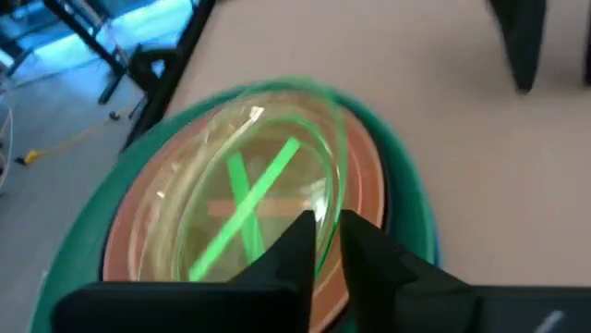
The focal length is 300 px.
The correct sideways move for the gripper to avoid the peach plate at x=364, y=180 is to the left.
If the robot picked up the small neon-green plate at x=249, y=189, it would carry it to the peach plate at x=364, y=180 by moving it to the right in the frame.
